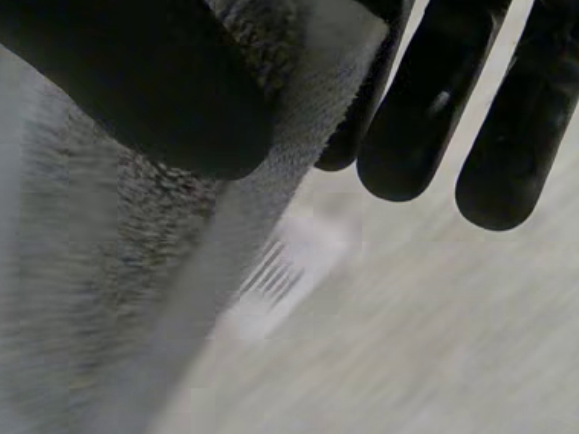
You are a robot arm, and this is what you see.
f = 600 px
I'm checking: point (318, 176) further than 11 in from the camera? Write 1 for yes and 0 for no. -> 1
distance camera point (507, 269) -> 22.8 in.
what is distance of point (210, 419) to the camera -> 23.6 in.
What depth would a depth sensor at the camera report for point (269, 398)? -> 23.4 in.
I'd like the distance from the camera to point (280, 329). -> 23.9 in.
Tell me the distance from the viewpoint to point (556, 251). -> 22.6 in.
